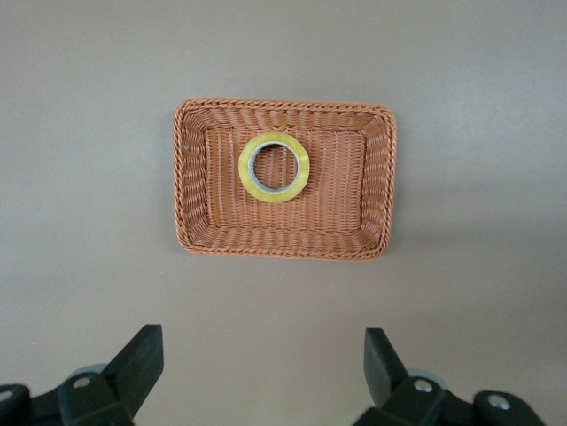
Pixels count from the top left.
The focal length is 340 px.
pixel of the basket: 192,177
camera depth of the surface at 293,272 (m): 0.62
3D dist the surface at 49,381 to the surface at 241,310 (m): 0.41
pixel of the tape: 274,166
